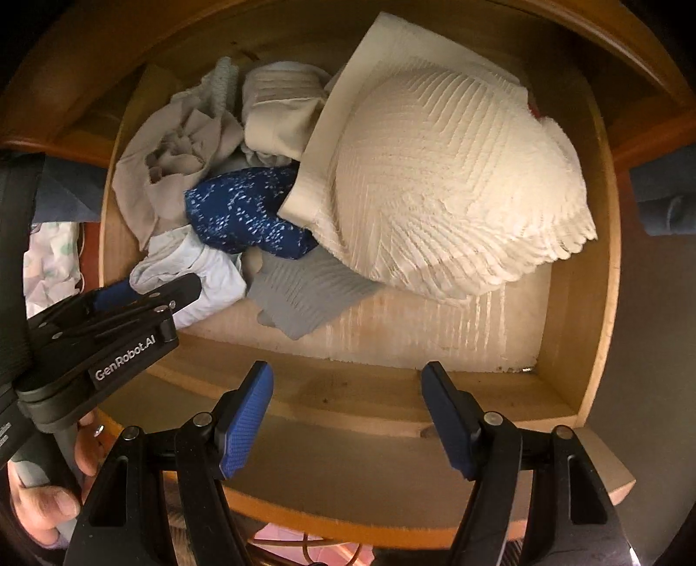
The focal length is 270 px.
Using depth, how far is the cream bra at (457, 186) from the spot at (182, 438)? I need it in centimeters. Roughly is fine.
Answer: approx 14 centimeters
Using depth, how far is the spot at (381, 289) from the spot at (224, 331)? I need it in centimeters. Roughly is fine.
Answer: approx 14 centimeters
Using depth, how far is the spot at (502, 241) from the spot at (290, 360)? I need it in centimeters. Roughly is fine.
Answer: approx 16 centimeters
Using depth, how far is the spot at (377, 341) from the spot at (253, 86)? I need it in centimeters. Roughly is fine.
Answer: approx 21 centimeters
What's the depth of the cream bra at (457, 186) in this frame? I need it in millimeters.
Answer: Its depth is about 99 millimeters.
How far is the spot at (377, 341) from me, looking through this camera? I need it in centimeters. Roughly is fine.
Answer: Estimated at 19 centimeters.
